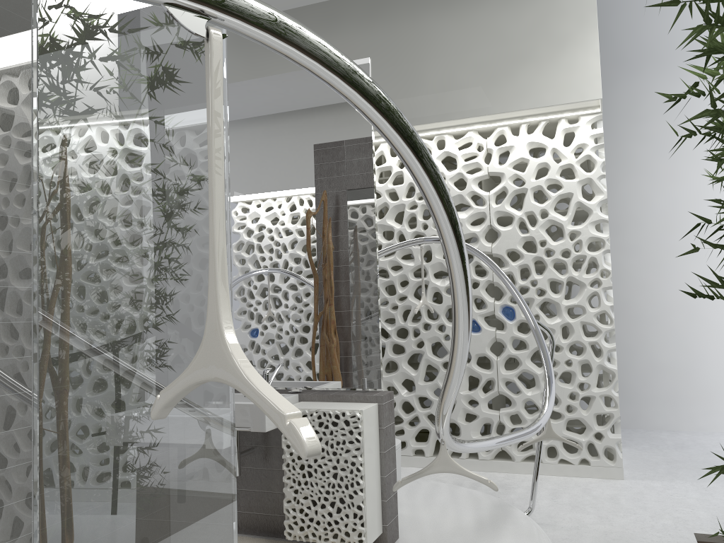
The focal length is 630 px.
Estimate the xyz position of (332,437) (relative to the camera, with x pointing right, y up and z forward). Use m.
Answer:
(-0.16, -0.88, 3.33)

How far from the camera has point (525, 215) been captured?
18.5 ft

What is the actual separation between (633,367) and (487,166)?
328 centimetres

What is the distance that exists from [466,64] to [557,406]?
308cm

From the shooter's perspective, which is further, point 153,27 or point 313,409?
point 313,409

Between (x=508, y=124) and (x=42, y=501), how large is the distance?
5.07 metres

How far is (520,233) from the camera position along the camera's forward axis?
18.4 feet

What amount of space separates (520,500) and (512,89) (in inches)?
131

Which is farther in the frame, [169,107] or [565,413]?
[565,413]

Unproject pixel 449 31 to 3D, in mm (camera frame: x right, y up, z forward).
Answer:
(768, 2112, 5517)

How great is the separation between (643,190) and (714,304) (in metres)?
1.50

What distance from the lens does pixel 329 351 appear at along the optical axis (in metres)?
3.78

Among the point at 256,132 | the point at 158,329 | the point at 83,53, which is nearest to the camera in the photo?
the point at 83,53

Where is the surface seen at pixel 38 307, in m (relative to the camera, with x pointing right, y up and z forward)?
(-0.73, -0.08, 1.41)

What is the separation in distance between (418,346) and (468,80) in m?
2.99

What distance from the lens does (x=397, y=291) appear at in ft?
19.7

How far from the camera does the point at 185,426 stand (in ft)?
6.16

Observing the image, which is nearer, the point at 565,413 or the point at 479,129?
the point at 565,413

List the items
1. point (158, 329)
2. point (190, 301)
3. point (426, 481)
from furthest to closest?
point (426, 481) > point (190, 301) > point (158, 329)

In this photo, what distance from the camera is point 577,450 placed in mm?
5398

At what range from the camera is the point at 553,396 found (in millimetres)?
3817

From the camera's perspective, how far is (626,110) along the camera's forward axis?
293 inches

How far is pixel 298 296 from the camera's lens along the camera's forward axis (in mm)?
3872
